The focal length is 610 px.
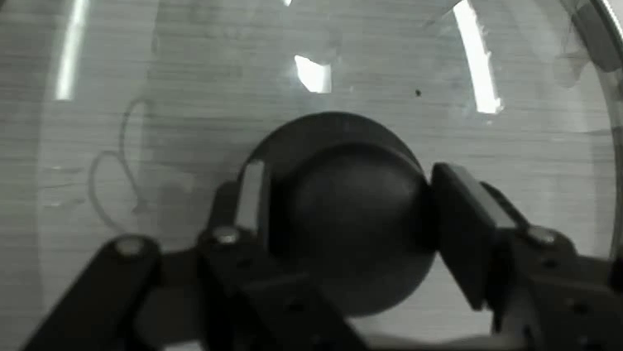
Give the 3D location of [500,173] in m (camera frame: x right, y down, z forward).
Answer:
(0.068, -0.001, 0.233)

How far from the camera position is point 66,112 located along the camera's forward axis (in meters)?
0.195

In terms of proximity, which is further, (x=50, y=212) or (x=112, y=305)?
(x=50, y=212)

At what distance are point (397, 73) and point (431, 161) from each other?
3.4cm

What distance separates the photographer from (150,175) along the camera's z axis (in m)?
0.204

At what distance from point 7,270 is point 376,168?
12.7cm

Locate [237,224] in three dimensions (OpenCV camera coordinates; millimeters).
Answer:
(-16, 11, 131)

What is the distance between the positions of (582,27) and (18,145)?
20.3 centimetres

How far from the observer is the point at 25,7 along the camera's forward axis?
188 millimetres

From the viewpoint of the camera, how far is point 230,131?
20.8 cm

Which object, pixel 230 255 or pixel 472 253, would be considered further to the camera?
pixel 472 253

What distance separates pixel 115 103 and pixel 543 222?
16.1 centimetres

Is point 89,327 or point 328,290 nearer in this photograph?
point 89,327

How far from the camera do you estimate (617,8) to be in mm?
237

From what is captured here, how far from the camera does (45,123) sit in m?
0.194

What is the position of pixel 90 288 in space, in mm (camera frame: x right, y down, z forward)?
(-39, 20, 105)

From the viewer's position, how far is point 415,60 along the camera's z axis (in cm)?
22.1

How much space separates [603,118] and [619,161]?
0.017 meters

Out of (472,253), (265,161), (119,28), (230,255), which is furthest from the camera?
(119,28)

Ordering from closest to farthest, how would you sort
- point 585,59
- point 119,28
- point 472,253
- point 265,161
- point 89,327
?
1. point 89,327
2. point 472,253
3. point 265,161
4. point 119,28
5. point 585,59

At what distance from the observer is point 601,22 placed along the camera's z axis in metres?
0.229

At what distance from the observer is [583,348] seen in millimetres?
95

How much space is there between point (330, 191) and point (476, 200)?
35 mm
